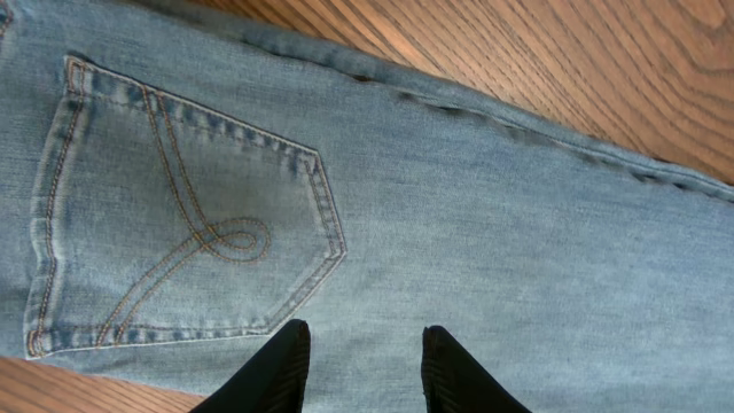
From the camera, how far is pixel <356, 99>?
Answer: That's 20.1 cm.
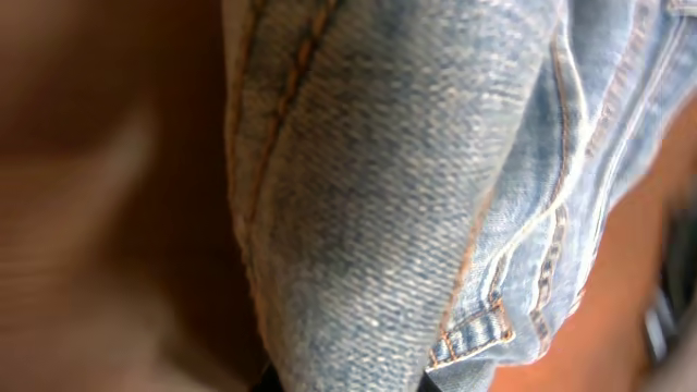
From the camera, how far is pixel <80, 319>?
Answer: That's 12.6 cm.
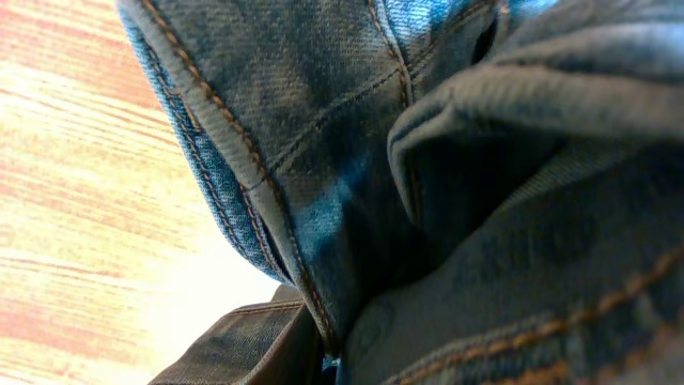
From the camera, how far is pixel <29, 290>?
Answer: That's 33.2 cm.
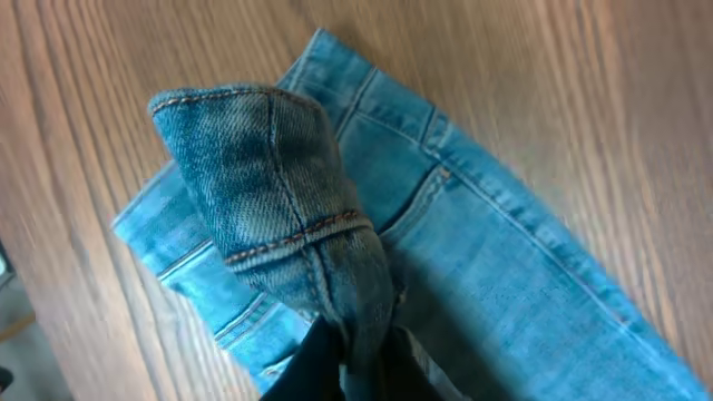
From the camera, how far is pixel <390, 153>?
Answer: That's 22.4 cm.
